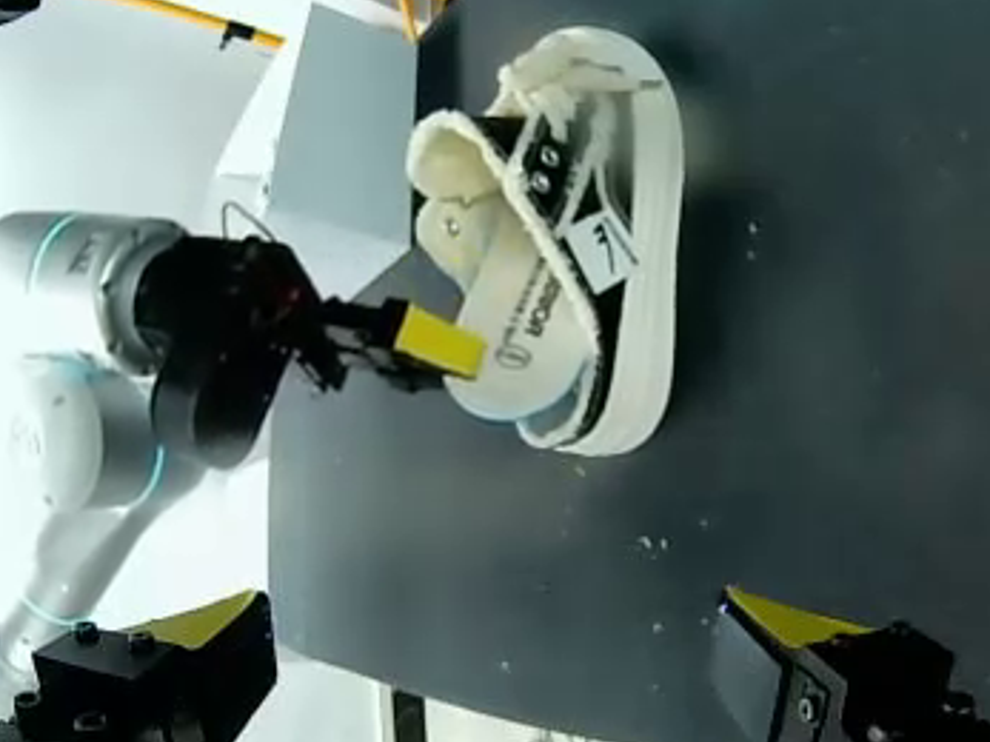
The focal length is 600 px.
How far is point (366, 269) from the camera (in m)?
0.57
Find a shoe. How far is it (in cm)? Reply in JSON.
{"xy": [554, 192], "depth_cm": 26.5}
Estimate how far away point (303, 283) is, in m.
0.28
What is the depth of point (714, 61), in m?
0.29
